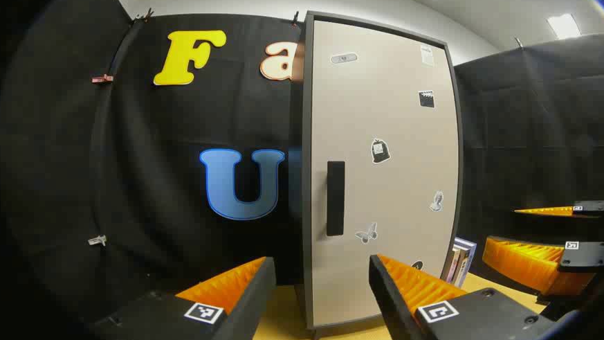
What is the true 3D distance from the dark vertical handle at pixel (335, 198) to the point at (245, 196)?
~546 mm.
What is the true 3D distance from the point at (363, 47) to the tall cabinet at pixel (384, 179)?
~311 mm.
What is the true 3D distance from the point at (400, 36) to the point at (370, 62)?
~140 mm.
What is the true 3D distance from the point at (369, 228) to the point at (134, 133)?
~892 mm.
